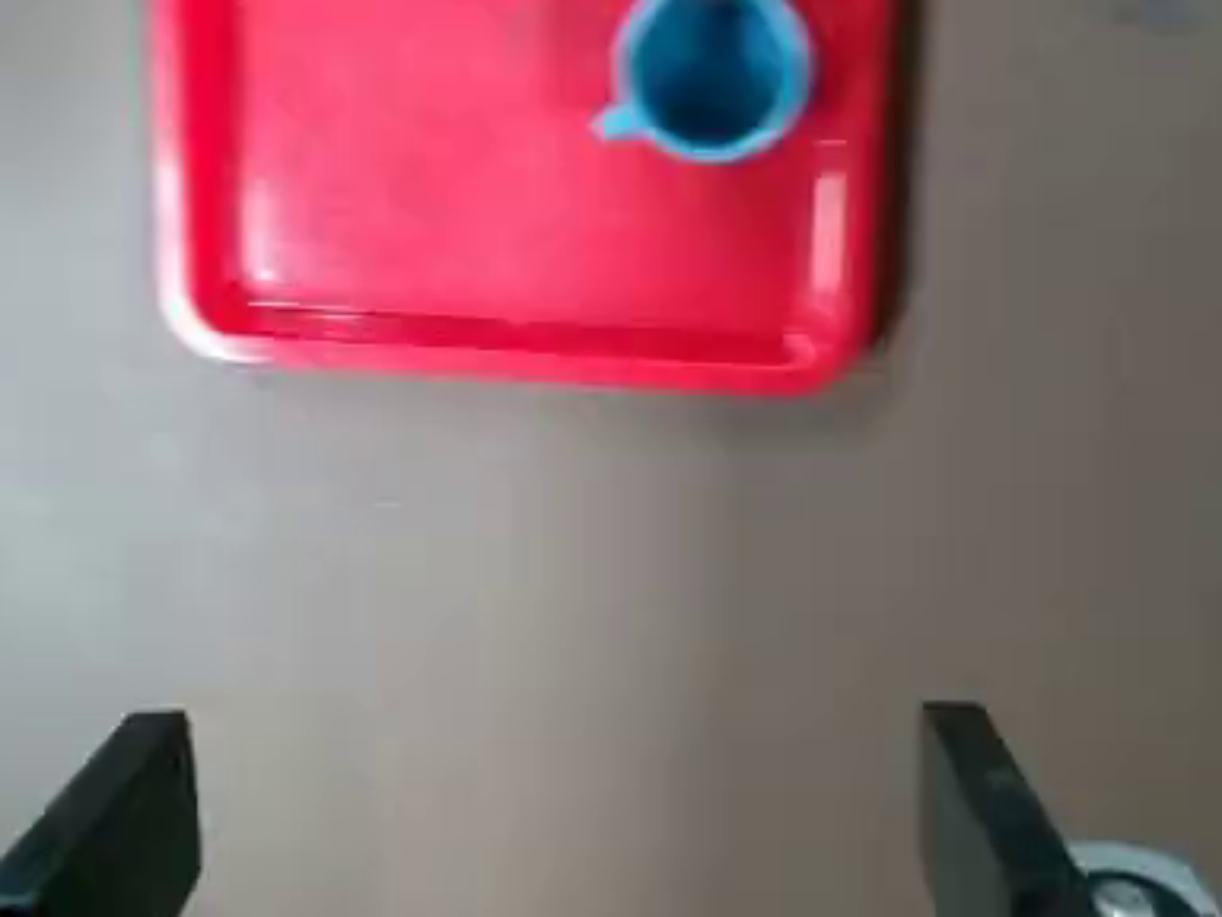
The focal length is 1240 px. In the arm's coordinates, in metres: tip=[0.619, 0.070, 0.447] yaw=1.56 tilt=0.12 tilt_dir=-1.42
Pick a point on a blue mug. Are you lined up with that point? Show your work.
Blue mug: at (711, 49)
Where the gripper would land: (726, 277)
Error right in the image: about -0.006 m
Error up in the image: about 0.105 m
Image right, in the arm's axes = (cos(yaw), sin(yaw)) = (cos(1.56), sin(1.56)) = (0.011, 1.000)
Image up, in the arm's axes = (-sin(yaw), cos(yaw)) = (-1.000, 0.011)
Move = error right * image right + error up * image up = -0.006 * (0.011, 1.000) + 0.105 * (-1.000, 0.011) = (-0.105, -0.005) m
New position = tip + move = (0.619, 0.070) + (-0.105, -0.005) = (0.514, 0.065) m
Distance to move = sqrt((-0.105)^2 + (-0.005)^2) = 0.105 m
Lined up (within 0.02 m)? 0.105 >= 0.02, so no
